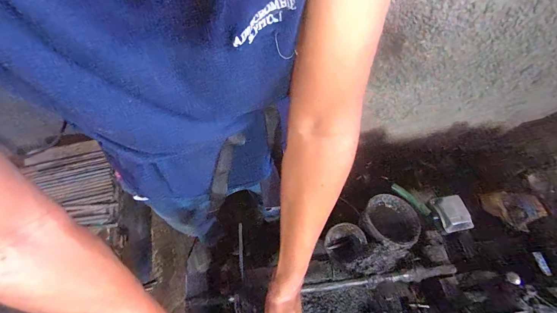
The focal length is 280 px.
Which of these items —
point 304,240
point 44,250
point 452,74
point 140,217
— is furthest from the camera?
point 140,217

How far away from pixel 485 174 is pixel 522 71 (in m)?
0.570

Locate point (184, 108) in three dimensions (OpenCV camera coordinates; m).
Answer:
(-0.089, -0.045, 0.268)

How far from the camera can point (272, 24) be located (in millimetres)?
212

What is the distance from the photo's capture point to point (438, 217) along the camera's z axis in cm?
67.8

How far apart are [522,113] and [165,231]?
1597 millimetres

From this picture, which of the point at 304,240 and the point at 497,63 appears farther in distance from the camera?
the point at 497,63

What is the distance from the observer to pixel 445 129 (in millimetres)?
1327

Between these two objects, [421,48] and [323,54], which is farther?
[421,48]

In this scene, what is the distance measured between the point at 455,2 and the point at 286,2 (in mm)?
812

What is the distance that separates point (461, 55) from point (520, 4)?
18.8 cm

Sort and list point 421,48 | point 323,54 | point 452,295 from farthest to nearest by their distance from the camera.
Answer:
point 421,48
point 452,295
point 323,54

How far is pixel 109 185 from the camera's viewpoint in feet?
3.048

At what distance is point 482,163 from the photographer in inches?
53.92

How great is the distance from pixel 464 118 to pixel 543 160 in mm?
658

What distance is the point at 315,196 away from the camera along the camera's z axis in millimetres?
317

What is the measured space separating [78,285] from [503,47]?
3.962ft

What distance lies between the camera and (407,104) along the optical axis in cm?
116.2

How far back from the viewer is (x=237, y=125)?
1.116 feet

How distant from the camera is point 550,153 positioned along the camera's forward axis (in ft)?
4.804

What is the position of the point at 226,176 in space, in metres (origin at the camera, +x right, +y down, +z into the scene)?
(-0.078, 0.029, 0.426)

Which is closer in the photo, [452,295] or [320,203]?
[320,203]

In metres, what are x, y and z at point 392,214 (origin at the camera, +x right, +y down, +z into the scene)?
(0.262, 0.134, 0.650)
